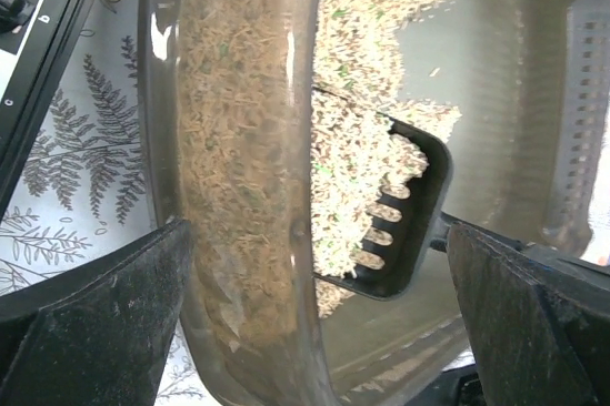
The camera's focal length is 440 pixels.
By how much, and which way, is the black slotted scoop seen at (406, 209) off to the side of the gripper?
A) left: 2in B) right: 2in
B
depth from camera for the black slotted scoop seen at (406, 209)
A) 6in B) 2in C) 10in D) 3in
C
